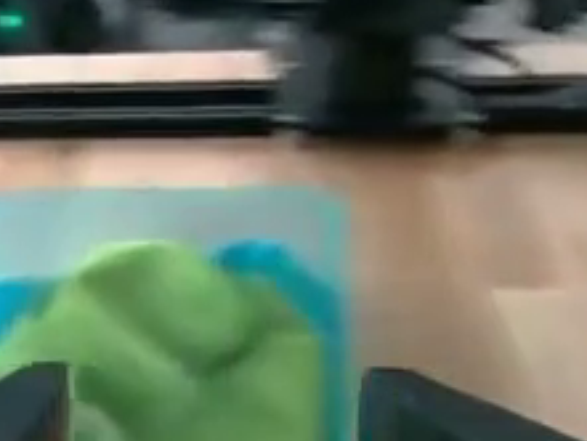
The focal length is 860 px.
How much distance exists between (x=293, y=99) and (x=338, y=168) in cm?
5.6

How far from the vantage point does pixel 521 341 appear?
465mm

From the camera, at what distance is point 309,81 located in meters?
0.578

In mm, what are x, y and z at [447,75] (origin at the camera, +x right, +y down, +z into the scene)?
(95, -93, 595)

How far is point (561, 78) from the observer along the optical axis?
0.652 meters

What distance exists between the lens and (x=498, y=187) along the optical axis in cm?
57.7

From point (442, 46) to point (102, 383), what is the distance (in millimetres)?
351

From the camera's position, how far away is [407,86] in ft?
1.923

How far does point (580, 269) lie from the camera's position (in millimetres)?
515

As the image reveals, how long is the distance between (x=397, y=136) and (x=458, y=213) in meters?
0.089

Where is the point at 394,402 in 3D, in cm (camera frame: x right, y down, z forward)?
(1.1, 2.0, 9.7)

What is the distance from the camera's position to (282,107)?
0.608m

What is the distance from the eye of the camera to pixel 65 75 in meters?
0.672

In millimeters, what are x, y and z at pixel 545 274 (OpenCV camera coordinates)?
(135, 31, 509)

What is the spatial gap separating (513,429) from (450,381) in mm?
358

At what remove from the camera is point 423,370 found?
44.0 cm

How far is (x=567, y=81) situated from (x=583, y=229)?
0.149m

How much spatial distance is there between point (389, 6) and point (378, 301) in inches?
6.14
